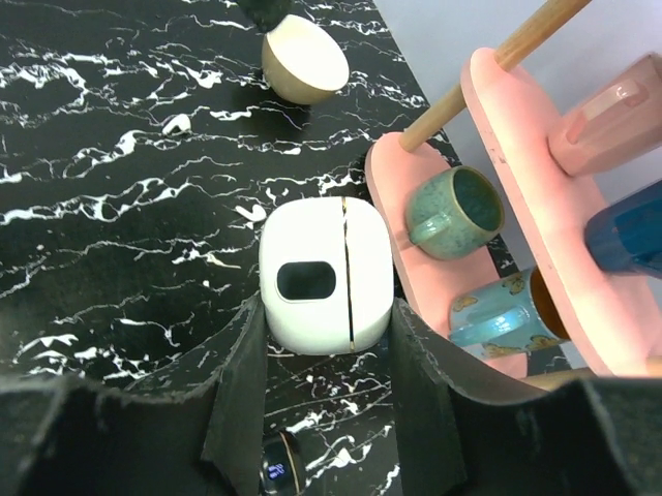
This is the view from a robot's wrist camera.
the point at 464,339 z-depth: 41.7 centimetres
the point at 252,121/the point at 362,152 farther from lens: The point at 362,152
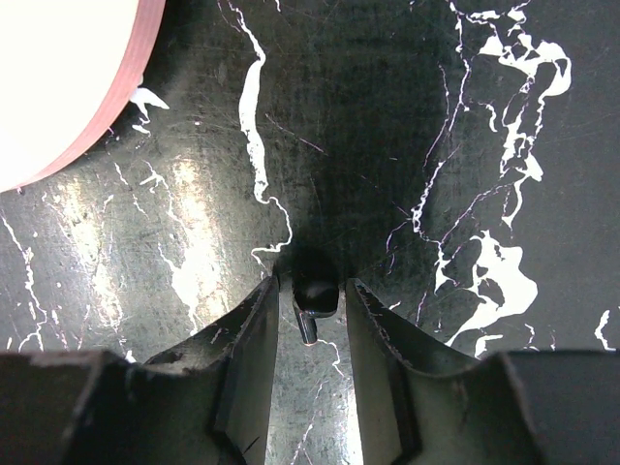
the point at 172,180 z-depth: 14.0 centimetres
